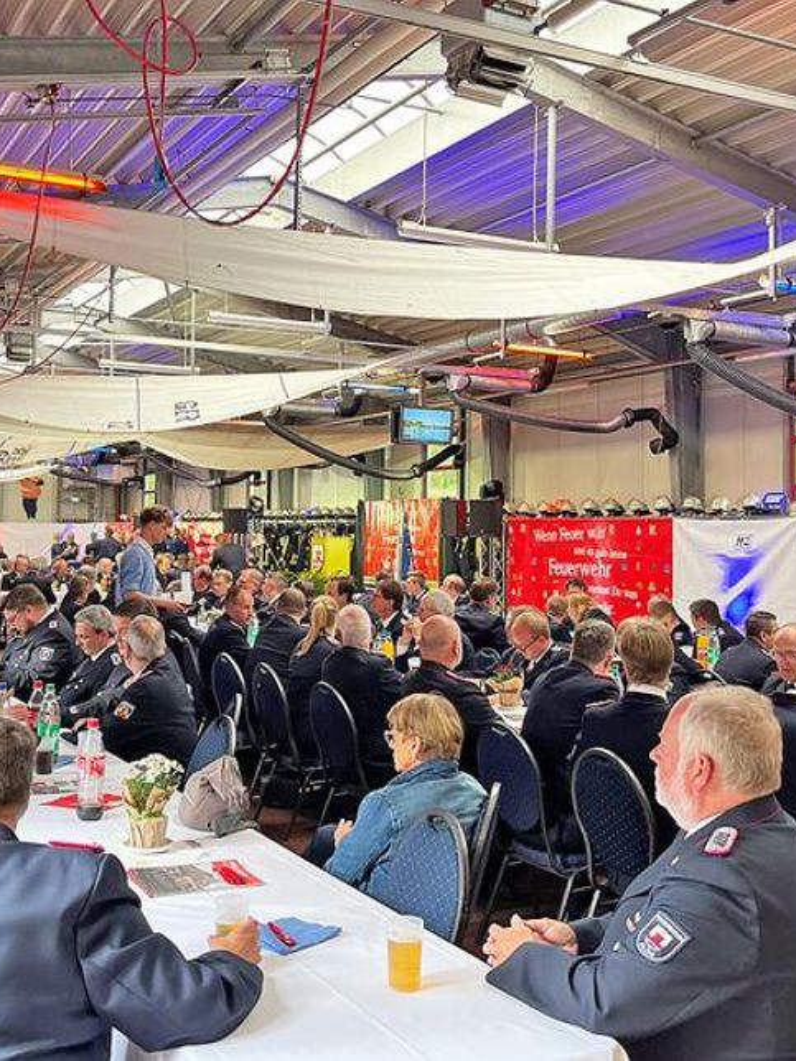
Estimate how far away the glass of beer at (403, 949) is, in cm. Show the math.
Opposite edges: (405, 915), (403, 993)
True size ≈ 14.4 cm
Size in the image = √((405 − 403)² + (993 − 915)²) = 78 px
Focal length ≈ 1160 px
Depth = focal length × true size / size in the image = 1160 × 14.4 / 78 = 214.2 cm
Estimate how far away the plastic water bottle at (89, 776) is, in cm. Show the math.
Opposite edges: (91, 720), (91, 821)
True size ≈ 32.2 cm
Size in the image = 821 − 720 = 101 px
Depth = focal length × true size / size in the image = 1160 × 32.2 / 101 = 369.8 cm
